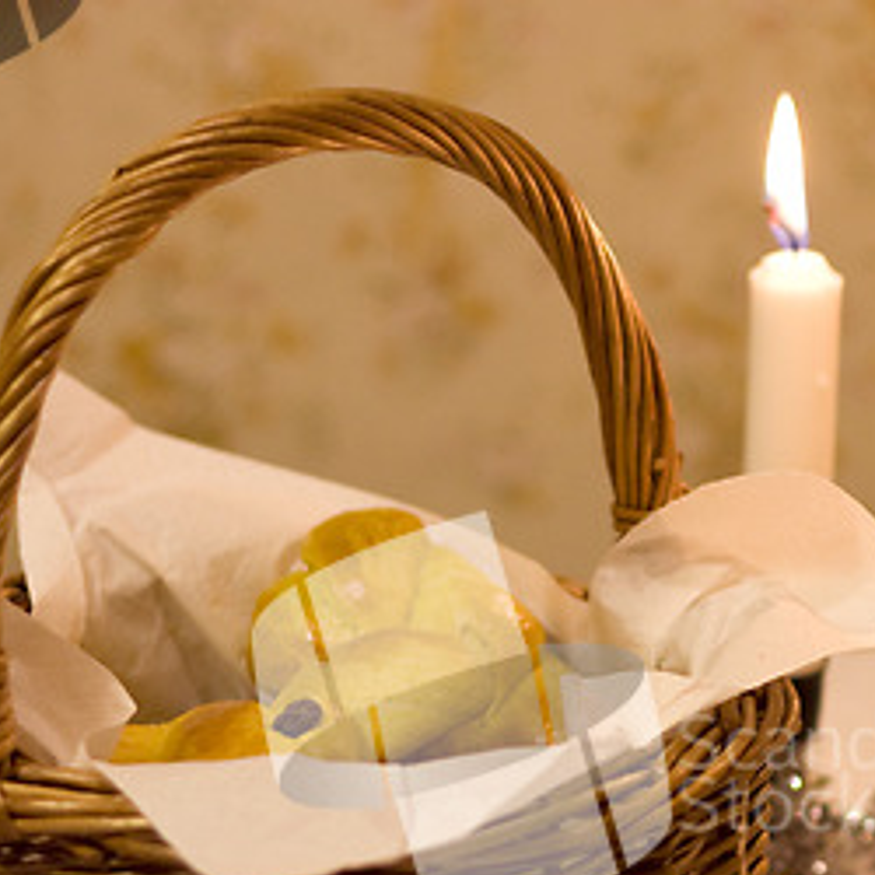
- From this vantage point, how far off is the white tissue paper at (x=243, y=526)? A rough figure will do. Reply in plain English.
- About 36 inches from the camera.
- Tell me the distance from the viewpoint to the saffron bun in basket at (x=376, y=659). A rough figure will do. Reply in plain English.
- Somewhere near 32 inches.
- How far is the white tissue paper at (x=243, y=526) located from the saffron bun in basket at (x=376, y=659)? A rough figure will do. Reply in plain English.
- Around 4 inches.
